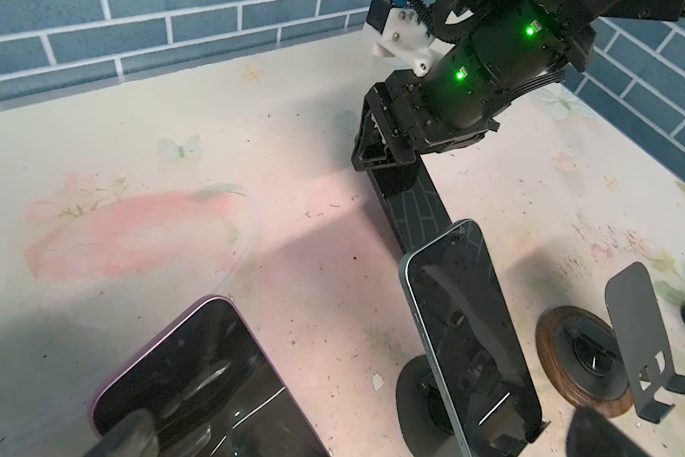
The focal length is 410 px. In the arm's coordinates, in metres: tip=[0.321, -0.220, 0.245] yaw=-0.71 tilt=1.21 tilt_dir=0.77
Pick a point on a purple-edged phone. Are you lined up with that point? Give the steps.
Purple-edged phone: at (216, 391)
Spot straight below the gripper: below the image
Error right in the image: about -0.041 m
Error up in the image: about 0.043 m
Image right, in the arm's axes = (cos(yaw), sin(yaw)) = (cos(-0.71), sin(-0.71)) = (0.758, -0.652)
Image up, in the arm's axes = (-sin(yaw), cos(yaw)) = (0.652, 0.758)
Move = error right * image right + error up * image up = -0.041 * (0.758, -0.652) + 0.043 * (0.652, 0.758) = (-0.003, 0.059) m
Target = tip + move = (0.321, -0.220) + (-0.003, 0.059) = (0.318, -0.161) m
Length of the move = sqrt((-0.003)^2 + 0.059^2) = 0.059 m
Lined up (within 0.02 m)? 0.059 >= 0.02, so no
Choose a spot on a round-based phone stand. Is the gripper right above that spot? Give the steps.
Round-based phone stand: at (428, 413)
Spot straight below the gripper: below the image
Error right in the image: about 0.115 m
Error up in the image: about 0.071 m
Image right, in the arm's axes = (cos(yaw), sin(yaw)) = (cos(-0.71), sin(-0.71)) = (0.758, -0.652)
Image up, in the arm's axes = (-sin(yaw), cos(yaw)) = (0.652, 0.758)
Move = error right * image right + error up * image up = 0.115 * (0.758, -0.652) + 0.071 * (0.652, 0.758) = (0.133, -0.021) m
Target = tip + move = (0.321, -0.220) + (0.133, -0.021) = (0.454, -0.241) m
Length of the move = sqrt(0.133^2 + (-0.021)^2) = 0.135 m
Lined up (within 0.02 m)? 0.135 >= 0.02, so no
